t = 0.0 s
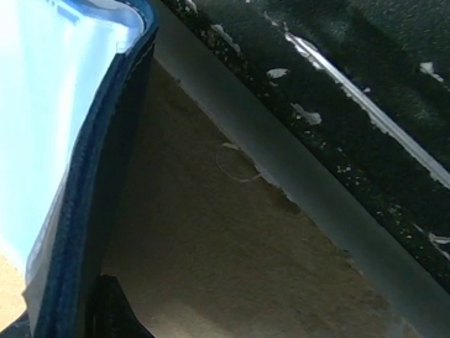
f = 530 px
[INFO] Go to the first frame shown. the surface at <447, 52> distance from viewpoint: 0.08m
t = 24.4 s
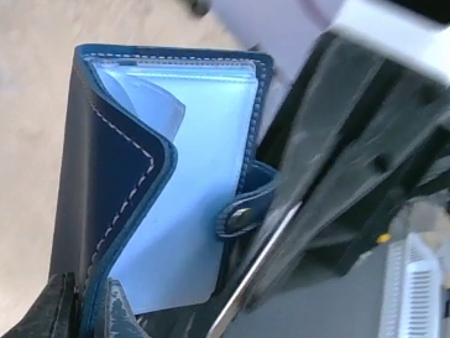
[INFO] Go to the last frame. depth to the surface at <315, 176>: 0.23m
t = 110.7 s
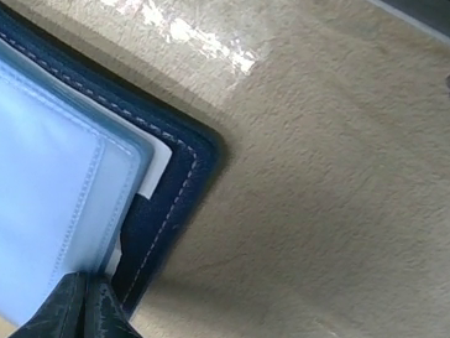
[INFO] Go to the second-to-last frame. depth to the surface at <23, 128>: 0.51m
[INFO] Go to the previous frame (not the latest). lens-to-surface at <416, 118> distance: 0.24m
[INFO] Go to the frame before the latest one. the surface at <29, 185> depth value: 0.50m
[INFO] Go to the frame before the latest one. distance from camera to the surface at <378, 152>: 0.23m
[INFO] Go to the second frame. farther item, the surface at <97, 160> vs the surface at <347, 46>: the surface at <347, 46>
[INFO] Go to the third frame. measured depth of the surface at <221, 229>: 0.12m
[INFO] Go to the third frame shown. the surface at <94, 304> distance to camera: 0.11m
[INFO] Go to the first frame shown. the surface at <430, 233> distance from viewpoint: 0.10m
